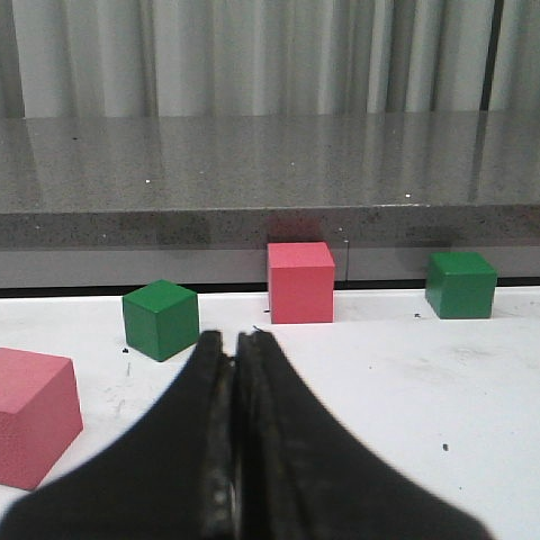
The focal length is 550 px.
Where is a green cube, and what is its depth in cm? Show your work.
Pixel: (159, 320)
Opposite edges: (158, 280), (164, 360)
Size in the image = sqrt((164 - 158)**2 + (360 - 280)**2) = 80 px
Physical size ~ 7.3 cm
Depth = focal length * physical size / size in the image = 550 * 7.3 / 80 = 50.2 cm
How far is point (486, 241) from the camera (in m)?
0.576
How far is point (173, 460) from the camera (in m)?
0.068
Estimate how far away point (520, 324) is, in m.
0.523
